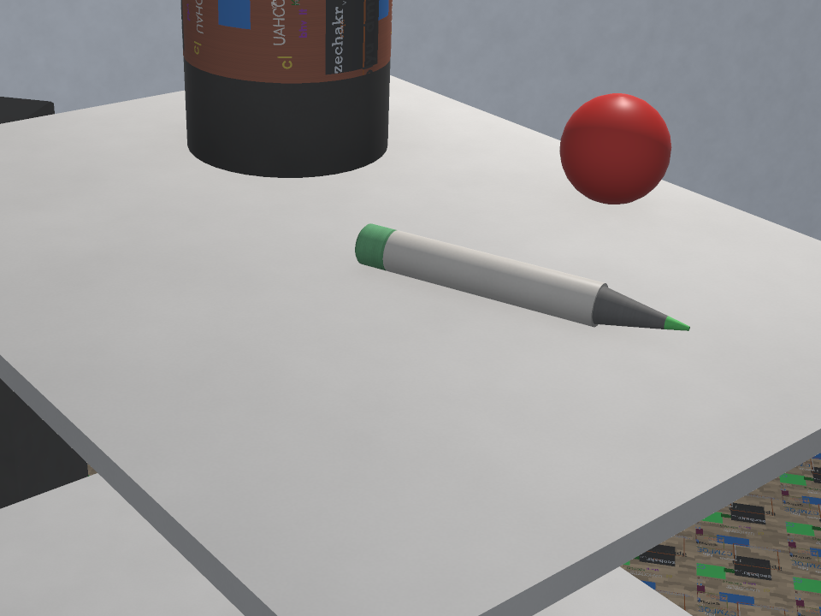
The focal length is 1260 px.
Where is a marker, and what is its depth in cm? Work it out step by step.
Location: (505, 280)
Endpoints: (355, 243), (689, 328)
Size in pixels = √((689 - 355)² + (328 - 243)²) = 345 px
Actual size ≈ 11.8 cm
Depth = focal length · actual size / size in pixels = 1260 · 11.8 / 345 = 43.1 cm
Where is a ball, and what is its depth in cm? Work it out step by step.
Location: (615, 149)
Endpoints: (559, 148), (670, 148)
Size in pixels = 670 - 559 = 111 px
Actual size ≈ 4.3 cm
Depth = focal length · actual size / size in pixels = 1260 · 4.3 / 111 = 48.8 cm
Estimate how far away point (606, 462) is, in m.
0.337
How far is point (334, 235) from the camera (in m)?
0.466
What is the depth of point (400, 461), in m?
0.333
